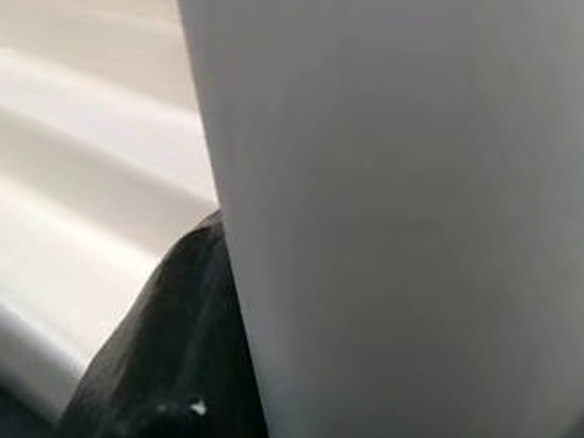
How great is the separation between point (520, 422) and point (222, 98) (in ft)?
0.116

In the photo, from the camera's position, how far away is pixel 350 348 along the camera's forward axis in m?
0.057

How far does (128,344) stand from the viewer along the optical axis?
6.2cm

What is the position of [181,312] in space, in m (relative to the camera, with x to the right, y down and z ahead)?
(-0.009, 0.008, 0.062)

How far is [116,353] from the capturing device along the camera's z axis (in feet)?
0.205

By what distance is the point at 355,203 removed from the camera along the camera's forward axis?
52mm

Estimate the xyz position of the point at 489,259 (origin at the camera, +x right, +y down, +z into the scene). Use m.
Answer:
(0.014, 0.003, 0.052)

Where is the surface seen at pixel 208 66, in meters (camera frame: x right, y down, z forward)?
(-0.006, -0.012, 0.056)

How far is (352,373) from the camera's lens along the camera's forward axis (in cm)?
5.8

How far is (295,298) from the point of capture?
5.8cm

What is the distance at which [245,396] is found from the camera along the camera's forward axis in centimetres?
6.1

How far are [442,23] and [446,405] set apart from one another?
0.030 meters

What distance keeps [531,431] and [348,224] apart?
0.024m

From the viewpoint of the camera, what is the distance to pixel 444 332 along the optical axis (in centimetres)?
5.4

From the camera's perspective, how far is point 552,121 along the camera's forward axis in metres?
0.050
